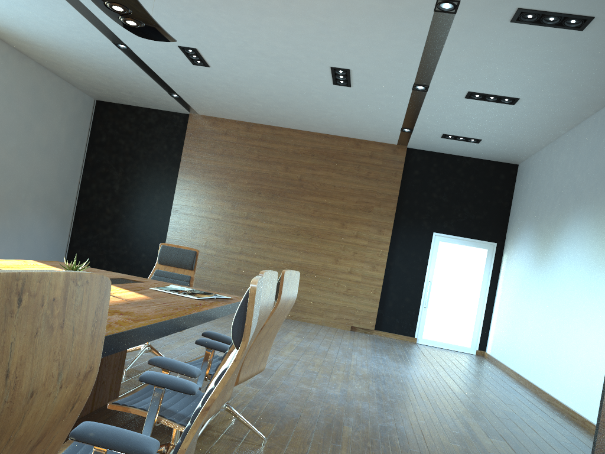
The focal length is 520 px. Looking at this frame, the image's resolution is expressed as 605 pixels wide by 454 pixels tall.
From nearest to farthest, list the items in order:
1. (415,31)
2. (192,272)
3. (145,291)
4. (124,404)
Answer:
(124,404) → (145,291) → (192,272) → (415,31)

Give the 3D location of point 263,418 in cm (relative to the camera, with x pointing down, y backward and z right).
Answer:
(123, -385, -29)

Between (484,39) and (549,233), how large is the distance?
3.44 metres

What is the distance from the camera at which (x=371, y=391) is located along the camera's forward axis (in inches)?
211

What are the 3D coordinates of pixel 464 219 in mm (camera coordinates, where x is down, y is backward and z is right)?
(-618, -10060, 3106)

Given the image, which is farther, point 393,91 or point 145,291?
point 393,91

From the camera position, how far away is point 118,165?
10889mm

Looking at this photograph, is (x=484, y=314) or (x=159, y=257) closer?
(x=159, y=257)

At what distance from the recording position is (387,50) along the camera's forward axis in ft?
19.6

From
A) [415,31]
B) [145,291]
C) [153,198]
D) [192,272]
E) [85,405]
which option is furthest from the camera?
[153,198]

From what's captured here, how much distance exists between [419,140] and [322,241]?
103 inches

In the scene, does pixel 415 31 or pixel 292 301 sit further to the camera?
pixel 415 31

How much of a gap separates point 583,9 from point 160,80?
6.45 m

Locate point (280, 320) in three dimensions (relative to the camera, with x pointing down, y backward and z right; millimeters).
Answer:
(456, -3438, -146)

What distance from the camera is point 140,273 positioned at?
1075 cm

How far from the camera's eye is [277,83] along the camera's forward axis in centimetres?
779

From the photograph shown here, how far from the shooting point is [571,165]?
7.21 meters

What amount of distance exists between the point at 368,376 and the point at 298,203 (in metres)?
4.97

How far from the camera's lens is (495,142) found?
347 inches

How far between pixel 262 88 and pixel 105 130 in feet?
14.6

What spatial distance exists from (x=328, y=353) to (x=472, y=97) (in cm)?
392

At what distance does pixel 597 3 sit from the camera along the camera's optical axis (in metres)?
4.32

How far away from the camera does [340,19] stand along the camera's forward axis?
5413 millimetres
